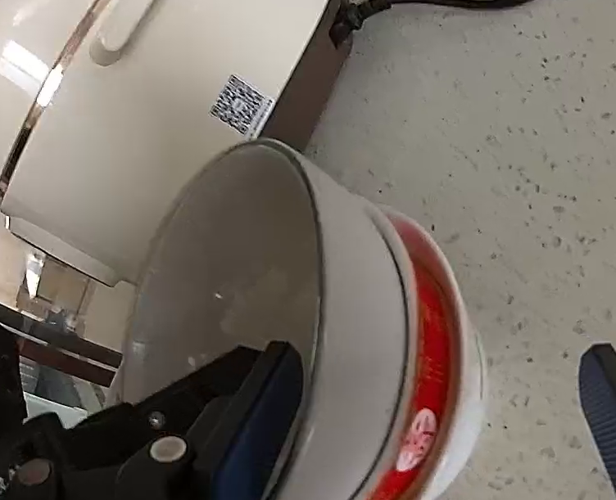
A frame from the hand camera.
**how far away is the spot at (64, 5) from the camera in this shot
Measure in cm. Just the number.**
21.2

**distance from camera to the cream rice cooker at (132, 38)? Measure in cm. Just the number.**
22.7

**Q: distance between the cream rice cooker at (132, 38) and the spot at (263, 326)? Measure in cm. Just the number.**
16.1

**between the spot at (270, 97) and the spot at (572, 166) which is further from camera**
spot at (270, 97)

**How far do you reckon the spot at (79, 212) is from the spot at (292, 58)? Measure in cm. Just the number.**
14.9

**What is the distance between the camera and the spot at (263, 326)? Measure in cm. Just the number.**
16.4

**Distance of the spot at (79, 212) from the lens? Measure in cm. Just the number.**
26.5

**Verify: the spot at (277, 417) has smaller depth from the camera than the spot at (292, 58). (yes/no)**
Yes.

